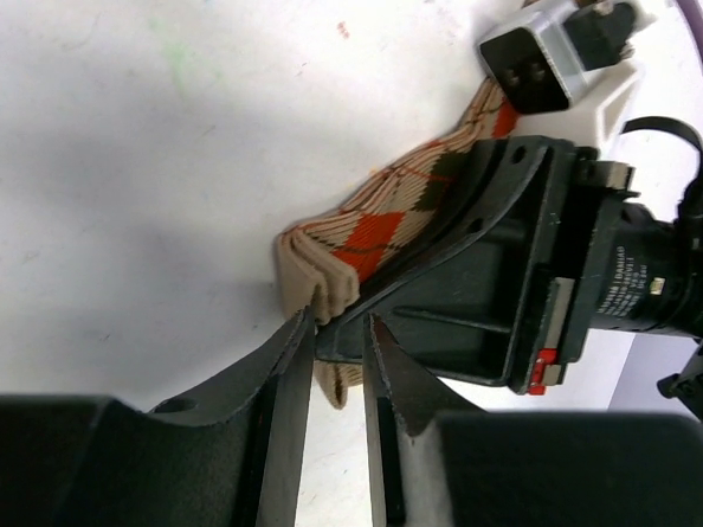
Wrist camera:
The photo places the grey connector seen at x=535, y=62 at a depth of 7.6 inches.
The nearer to the camera, of the spot at pixel x=14, y=315 and the spot at pixel x=237, y=149, is the spot at pixel x=14, y=315.
The camera is separated from the spot at pixel x=107, y=254 by 5.3 inches.
Between the spot at pixel x=263, y=282 and the spot at pixel x=223, y=71, the one that comes first in depth is the spot at pixel x=223, y=71.
The photo places the spot at pixel x=149, y=136 at a depth of 5.3 inches.
In camera coordinates, the spot at pixel x=347, y=366 has a depth of 7.8 inches.
